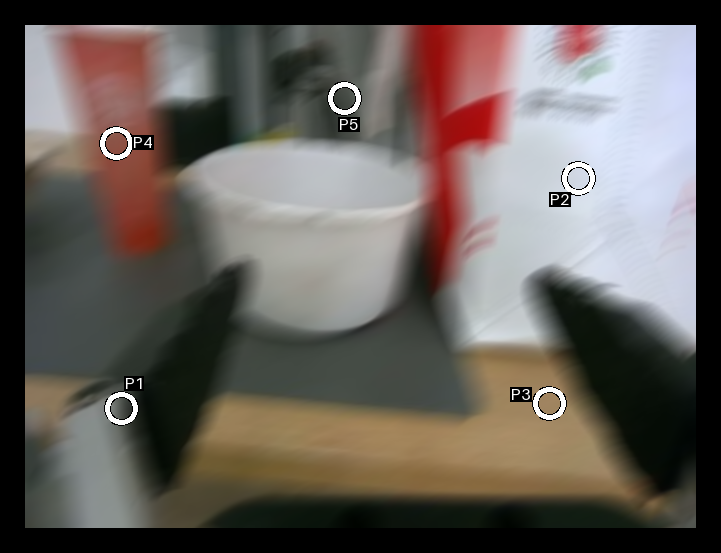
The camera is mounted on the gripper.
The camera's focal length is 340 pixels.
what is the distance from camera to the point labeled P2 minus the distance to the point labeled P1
178mm.
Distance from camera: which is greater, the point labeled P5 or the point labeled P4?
The point labeled P5.
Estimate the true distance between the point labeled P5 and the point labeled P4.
2599mm.
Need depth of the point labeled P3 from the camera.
265mm.
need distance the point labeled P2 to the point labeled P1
287mm.
